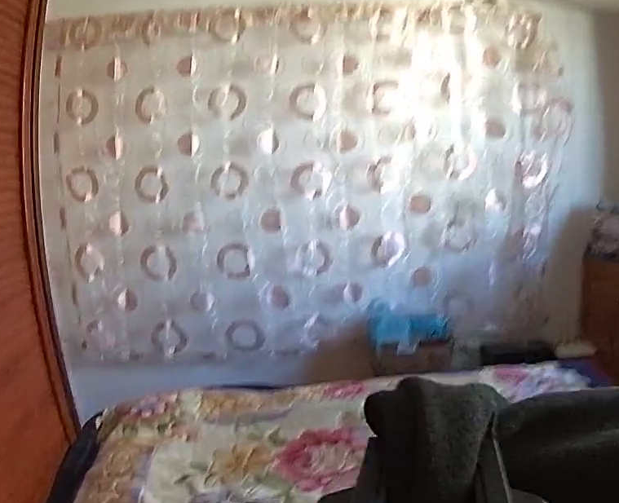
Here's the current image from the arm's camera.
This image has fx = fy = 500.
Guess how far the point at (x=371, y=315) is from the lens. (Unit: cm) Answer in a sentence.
From the viewpoint of this photo, the point at (x=371, y=315) is 210.6 centimeters away.
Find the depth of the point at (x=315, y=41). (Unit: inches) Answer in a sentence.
From the lens, the point at (x=315, y=41) is about 75.8 inches away.
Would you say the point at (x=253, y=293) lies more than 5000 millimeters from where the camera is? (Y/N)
N
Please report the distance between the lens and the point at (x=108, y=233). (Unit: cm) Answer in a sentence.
The camera sees the point at (x=108, y=233) at a depth of 199.1 centimeters.
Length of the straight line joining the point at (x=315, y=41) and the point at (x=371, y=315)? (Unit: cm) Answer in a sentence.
The segment joining the point at (x=315, y=41) and the point at (x=371, y=315) has a length of 116.6 centimeters.
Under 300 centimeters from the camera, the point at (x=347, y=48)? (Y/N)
Y
